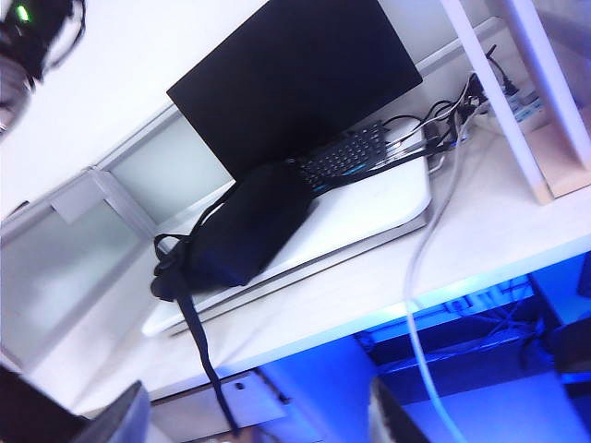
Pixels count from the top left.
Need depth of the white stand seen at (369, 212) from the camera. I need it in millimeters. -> 763 mm
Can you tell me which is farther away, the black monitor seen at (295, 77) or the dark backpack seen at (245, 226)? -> the black monitor
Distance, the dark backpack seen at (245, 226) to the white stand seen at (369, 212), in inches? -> 9.7 in
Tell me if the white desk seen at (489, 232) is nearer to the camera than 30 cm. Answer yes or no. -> no
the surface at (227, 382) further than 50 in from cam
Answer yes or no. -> no
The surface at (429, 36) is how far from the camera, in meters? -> 0.983 m
